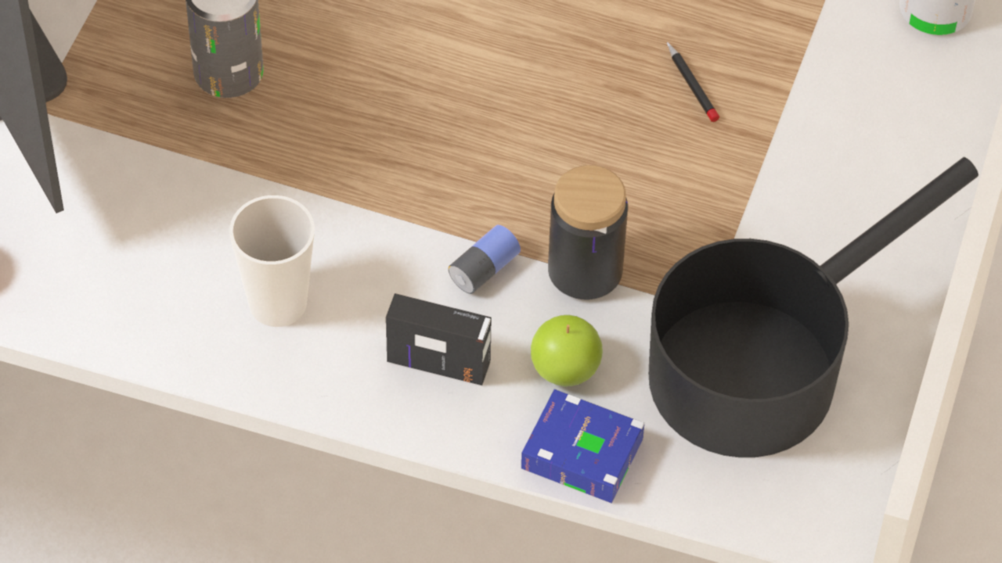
| estimated depth of the battery at (x=484, y=259) | 2.77 metres |
| 3D distance between the pot at (x=763, y=332) and the battery at (x=484, y=259) | 0.26 metres |
| line length the box at (x=438, y=338) to pixel (x=737, y=199) | 0.34 metres |
| far object pixel (x=508, y=506) vs the box at (x=438, y=338) | pixel (x=508, y=506) |
